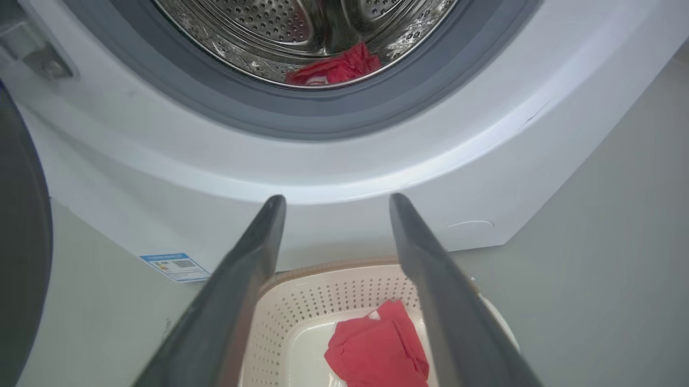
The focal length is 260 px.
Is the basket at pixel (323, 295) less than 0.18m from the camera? No
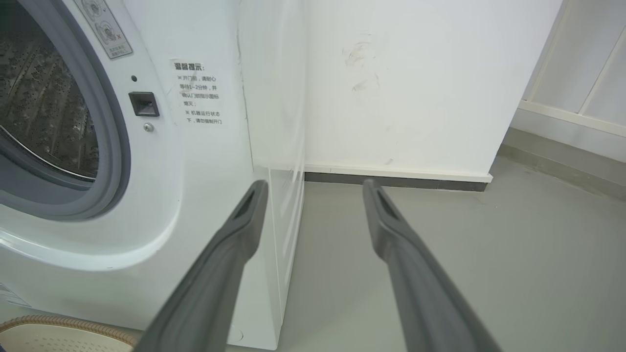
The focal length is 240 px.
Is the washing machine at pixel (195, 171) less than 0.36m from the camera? Yes
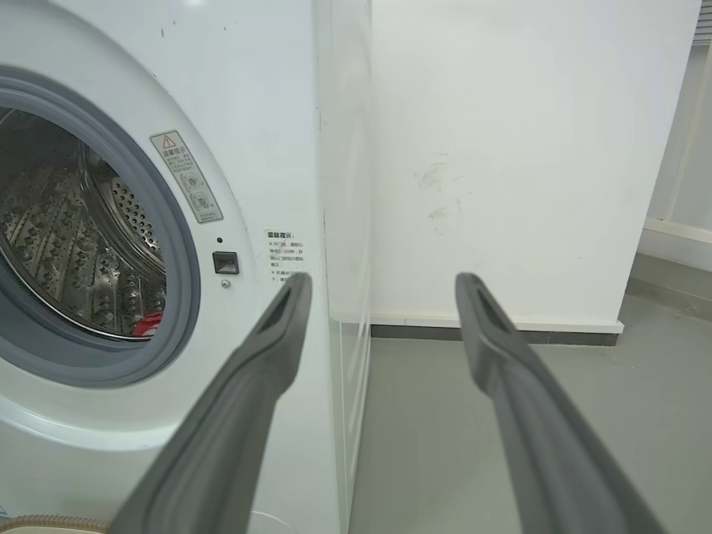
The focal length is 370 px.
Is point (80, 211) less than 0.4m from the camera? No
